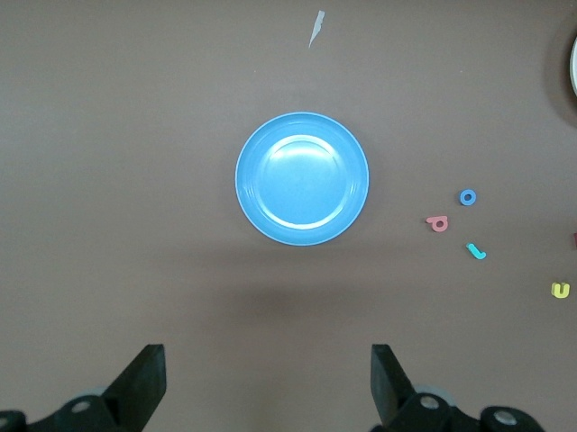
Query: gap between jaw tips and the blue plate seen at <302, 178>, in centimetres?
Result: Close to 39.2 centimetres.
